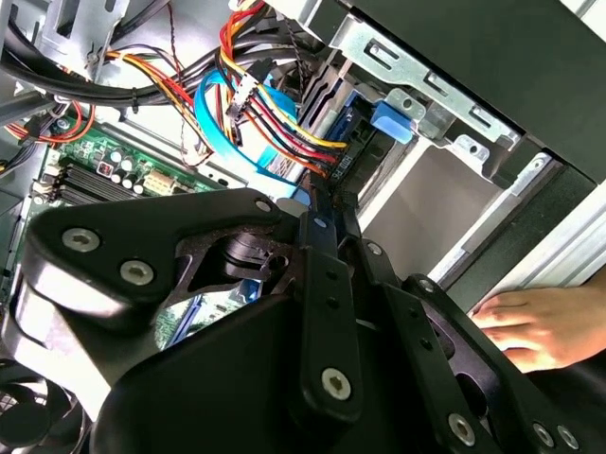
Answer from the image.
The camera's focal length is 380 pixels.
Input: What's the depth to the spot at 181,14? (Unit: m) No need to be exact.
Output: About 0.26 m from the camera.
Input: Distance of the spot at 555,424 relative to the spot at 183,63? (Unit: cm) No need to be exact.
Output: roughly 29 cm
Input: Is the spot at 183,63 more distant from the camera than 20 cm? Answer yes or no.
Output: yes
